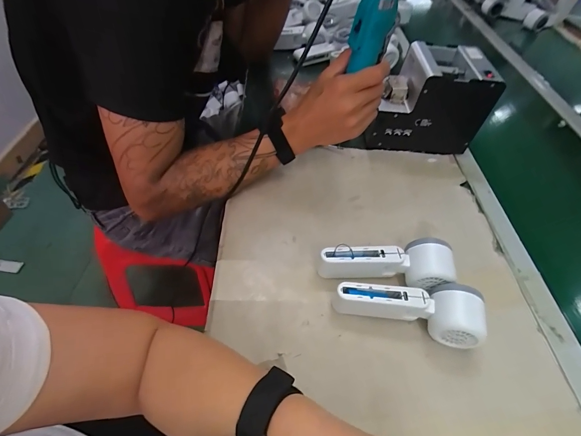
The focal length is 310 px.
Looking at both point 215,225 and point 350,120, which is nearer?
point 350,120

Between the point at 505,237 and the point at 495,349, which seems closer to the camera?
the point at 495,349

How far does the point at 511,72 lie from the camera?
5.101 feet

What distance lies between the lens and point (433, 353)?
35.9cm

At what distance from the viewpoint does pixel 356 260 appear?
14.91 inches

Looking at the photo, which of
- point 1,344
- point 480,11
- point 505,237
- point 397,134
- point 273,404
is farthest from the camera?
point 480,11

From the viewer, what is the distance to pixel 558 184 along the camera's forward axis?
1211mm

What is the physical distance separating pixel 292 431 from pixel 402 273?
244 mm

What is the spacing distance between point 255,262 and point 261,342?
10.0 centimetres

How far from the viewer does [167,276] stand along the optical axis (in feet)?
3.11

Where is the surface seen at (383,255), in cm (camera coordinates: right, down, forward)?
(11.4, 4.6, 38.5)

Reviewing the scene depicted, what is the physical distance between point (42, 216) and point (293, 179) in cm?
124.2

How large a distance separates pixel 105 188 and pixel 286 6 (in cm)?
48.2

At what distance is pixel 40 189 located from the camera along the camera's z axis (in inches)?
47.99

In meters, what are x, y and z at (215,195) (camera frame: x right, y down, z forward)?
(-0.110, -0.033, 0.458)

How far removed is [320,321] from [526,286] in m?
0.29

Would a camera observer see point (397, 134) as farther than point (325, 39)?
No

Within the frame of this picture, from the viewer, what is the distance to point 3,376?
17.8cm

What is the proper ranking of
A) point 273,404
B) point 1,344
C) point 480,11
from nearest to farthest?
1. point 1,344
2. point 273,404
3. point 480,11

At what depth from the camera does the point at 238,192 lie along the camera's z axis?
471 millimetres

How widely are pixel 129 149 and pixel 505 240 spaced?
1.755 ft

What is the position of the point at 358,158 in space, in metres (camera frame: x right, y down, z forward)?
(0.121, -0.106, 0.552)

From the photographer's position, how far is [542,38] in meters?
1.02
